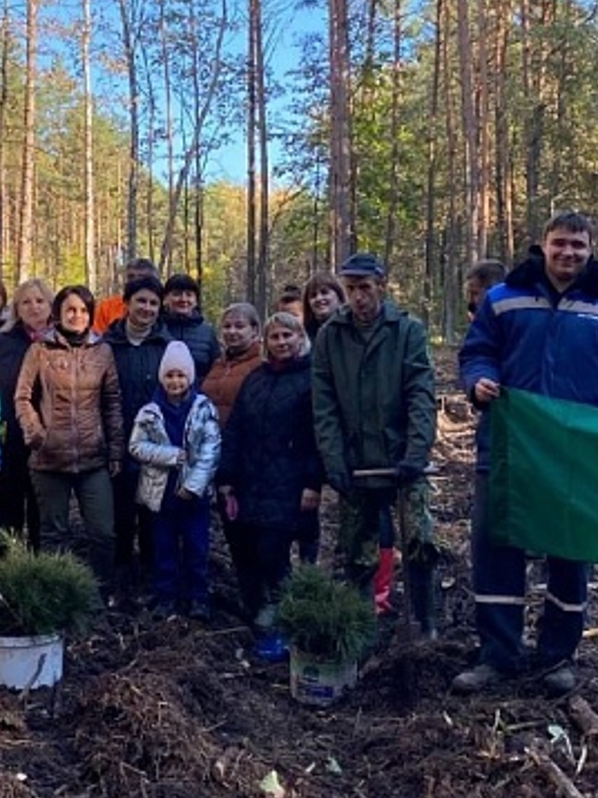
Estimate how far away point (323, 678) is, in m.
4.773
